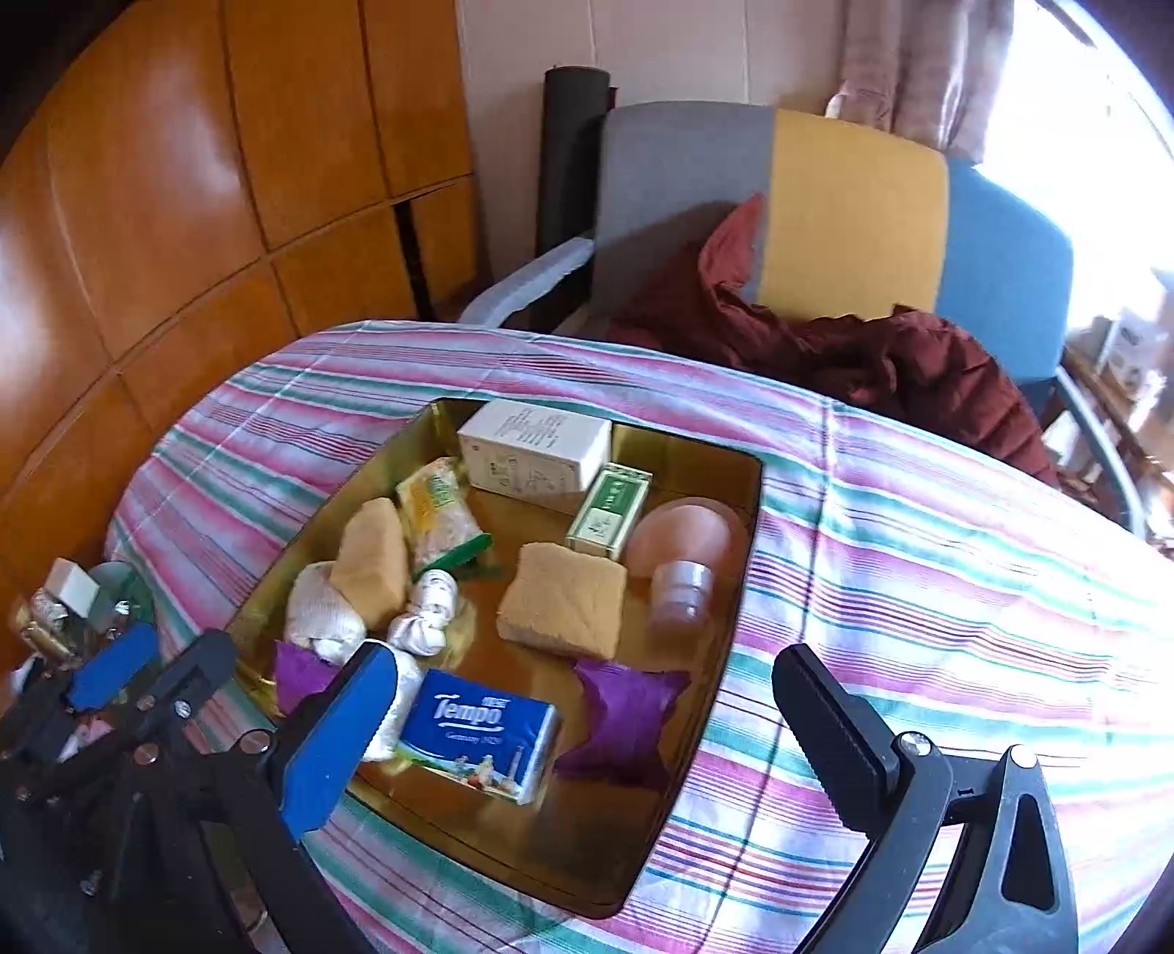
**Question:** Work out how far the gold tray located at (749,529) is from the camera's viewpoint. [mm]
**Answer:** 253

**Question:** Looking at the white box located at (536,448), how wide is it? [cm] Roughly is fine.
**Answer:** 7

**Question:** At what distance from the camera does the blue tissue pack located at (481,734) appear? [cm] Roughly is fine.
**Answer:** 19

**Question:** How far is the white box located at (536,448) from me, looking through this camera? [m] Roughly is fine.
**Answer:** 0.29

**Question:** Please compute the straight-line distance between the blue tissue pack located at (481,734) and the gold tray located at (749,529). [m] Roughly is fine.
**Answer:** 0.18

